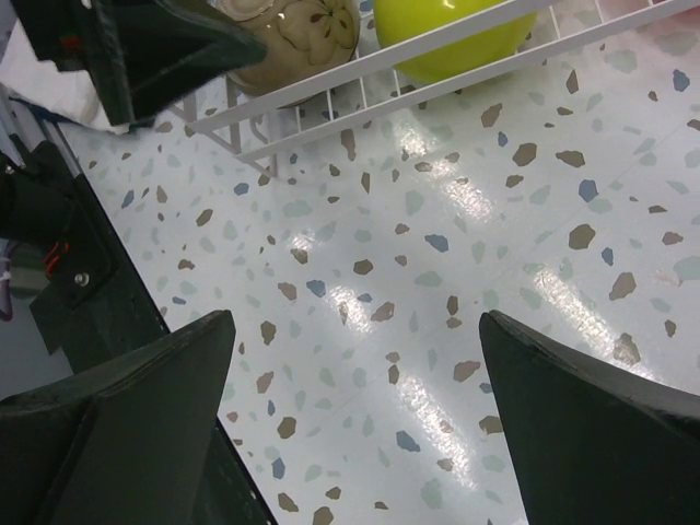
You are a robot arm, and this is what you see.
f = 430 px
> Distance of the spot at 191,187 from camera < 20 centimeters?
No.
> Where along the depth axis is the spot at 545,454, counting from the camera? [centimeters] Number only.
9.9
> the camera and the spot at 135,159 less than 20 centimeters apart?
No.
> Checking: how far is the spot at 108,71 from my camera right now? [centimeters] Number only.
16.3
